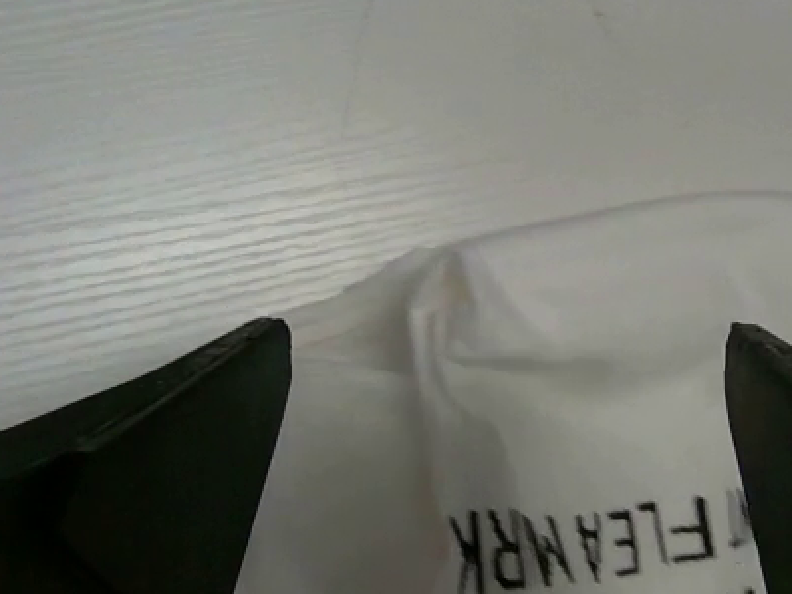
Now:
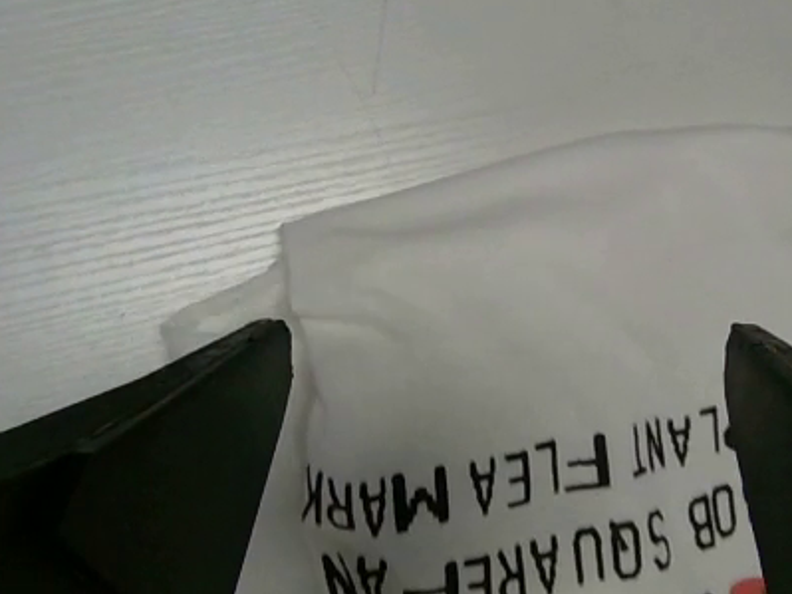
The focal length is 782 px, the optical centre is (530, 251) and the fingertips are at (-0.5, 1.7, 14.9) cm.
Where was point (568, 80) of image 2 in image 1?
[563, 129]
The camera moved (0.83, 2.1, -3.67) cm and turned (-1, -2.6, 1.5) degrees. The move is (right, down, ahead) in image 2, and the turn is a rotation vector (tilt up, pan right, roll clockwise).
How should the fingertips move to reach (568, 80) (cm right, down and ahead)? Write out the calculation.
Match in image 1: (563, 129)
Lens distortion: small
Corrected for the turn = (563, 129) rotated by (1, 2.6, -1.5) degrees = (595, 113)
Parallax in y = 113 − 80 = 33 px
Pixels from centre = 113 − 251 = -138 px
Depth = (focal length × move down − pixels from centre × move ahead) ÷ parallax = (782 × 2.1 − (-138) × (-3.67)) ÷ 33 = (1642.2 − 506.46) ÷ 33 = 1135.74 ÷ 33 = 34.4 cm
Right of the camera = (x − centre x) × depth ÷ focal length = (568 − 530) × 34.4 ÷ 782 = 1.7 cm
Down from the camera = (y − centre y) × depth ÷ focal length = (80 − 251) × 34.4 ÷ 782 = -7.5 cm
From the fingertips = (right, down, depth) − fingertips = (1.7, -7.5, 34.4) − (-0.5, 1.7, 14.9) = (2.2, -9.2, 19.5) cm
Between the fingers? no
